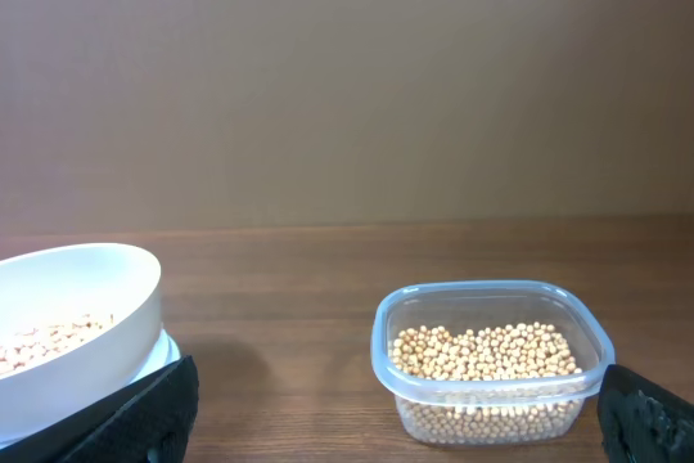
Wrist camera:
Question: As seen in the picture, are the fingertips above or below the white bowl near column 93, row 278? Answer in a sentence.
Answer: In the picture, the fingertips are below the white bowl near column 93, row 278.

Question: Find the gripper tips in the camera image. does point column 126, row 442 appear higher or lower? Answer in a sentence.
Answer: Point column 126, row 442 is lower in the camera image.

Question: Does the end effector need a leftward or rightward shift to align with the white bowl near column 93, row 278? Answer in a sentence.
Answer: Relative to my fingers, the white bowl near column 93, row 278 is on my left.

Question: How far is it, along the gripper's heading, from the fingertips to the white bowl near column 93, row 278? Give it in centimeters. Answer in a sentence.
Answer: The forward offset of the white bowl near column 93, row 278 from the gripper's fingertips along the gripper's axis is 23.4 centimeters.

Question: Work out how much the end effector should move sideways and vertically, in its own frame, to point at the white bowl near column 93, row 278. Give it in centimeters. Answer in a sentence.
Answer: The sideways and vertical offset from the gripper's axis to the white bowl near column 93, row 278 is 26.6 centimeters left and 11.4 centimeters down.

